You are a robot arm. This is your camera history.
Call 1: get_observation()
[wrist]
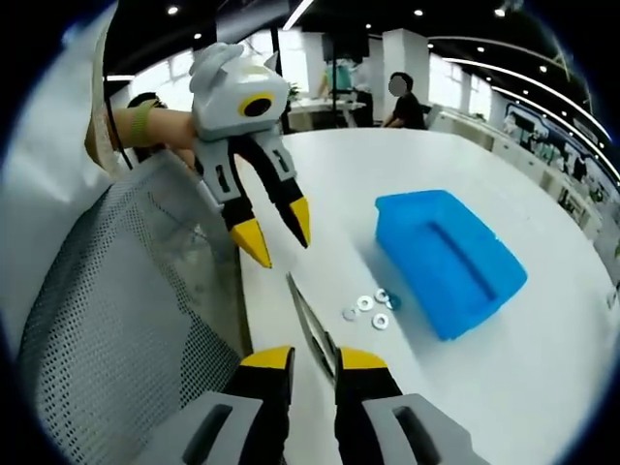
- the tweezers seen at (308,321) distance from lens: 17.9cm
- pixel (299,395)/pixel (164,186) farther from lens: pixel (164,186)
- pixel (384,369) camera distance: 7.5cm
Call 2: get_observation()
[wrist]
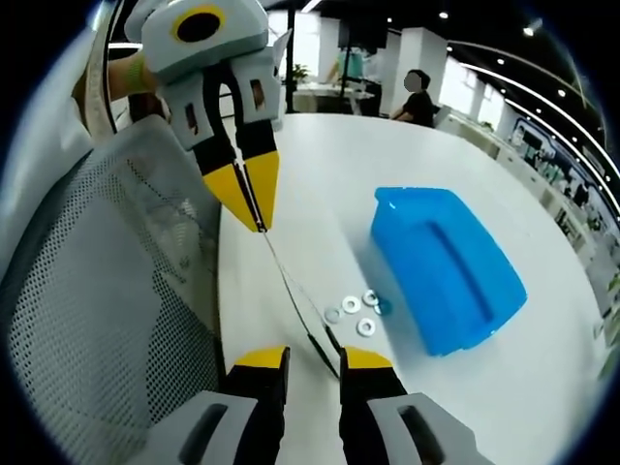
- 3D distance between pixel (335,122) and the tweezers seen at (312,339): 62.1cm
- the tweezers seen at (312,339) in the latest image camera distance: 14.9cm
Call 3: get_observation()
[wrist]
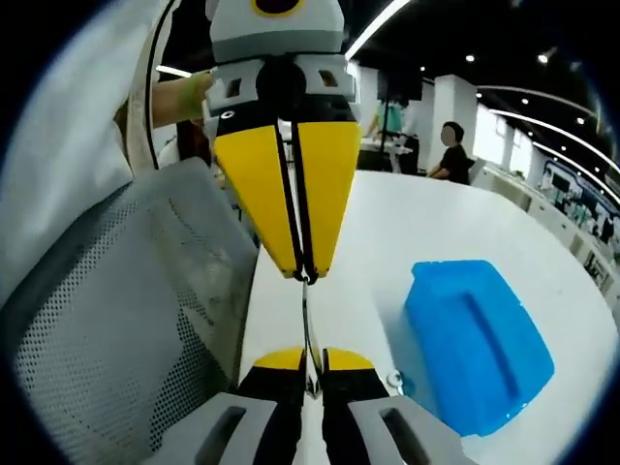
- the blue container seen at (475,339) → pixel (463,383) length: 9.7cm
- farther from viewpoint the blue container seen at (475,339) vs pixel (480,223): pixel (480,223)
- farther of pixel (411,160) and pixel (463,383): pixel (411,160)
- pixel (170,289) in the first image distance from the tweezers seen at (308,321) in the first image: 13.6cm
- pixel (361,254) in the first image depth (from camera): 23.3cm
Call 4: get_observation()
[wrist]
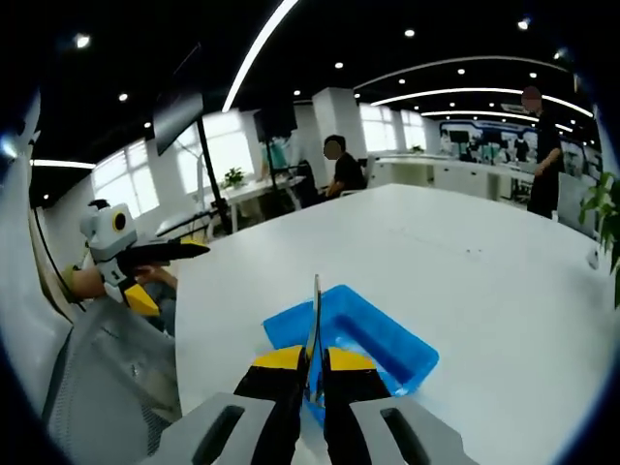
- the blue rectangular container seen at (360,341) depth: 24.0cm
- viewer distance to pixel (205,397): 18.4cm
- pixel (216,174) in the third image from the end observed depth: 10.8cm
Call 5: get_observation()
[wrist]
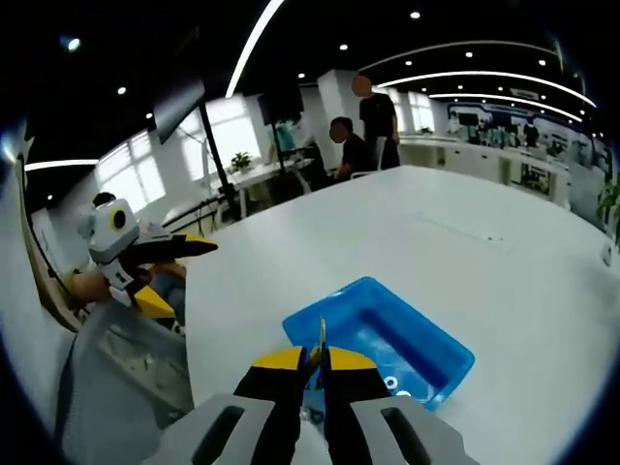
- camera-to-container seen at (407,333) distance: 19.9cm
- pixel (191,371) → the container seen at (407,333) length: 29.2cm
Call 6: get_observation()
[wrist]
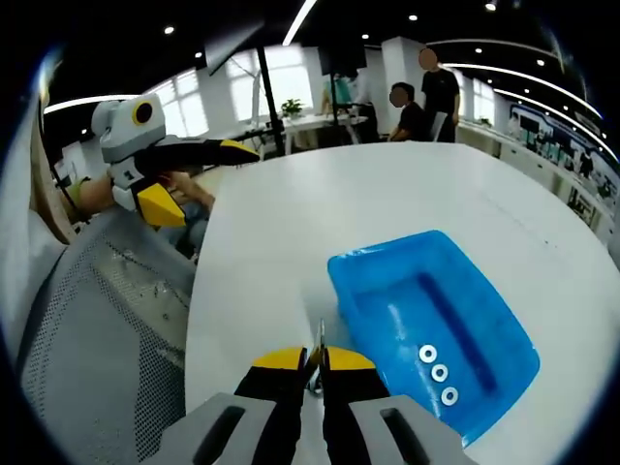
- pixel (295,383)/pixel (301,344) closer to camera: pixel (295,383)
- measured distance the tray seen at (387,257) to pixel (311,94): 429.3cm
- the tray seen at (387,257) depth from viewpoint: 17.7cm
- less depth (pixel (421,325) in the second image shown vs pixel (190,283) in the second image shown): pixel (421,325) in the second image shown
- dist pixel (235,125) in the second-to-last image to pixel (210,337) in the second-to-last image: 428.9cm
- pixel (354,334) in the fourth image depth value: 25.3cm
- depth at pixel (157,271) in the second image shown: 14.8cm
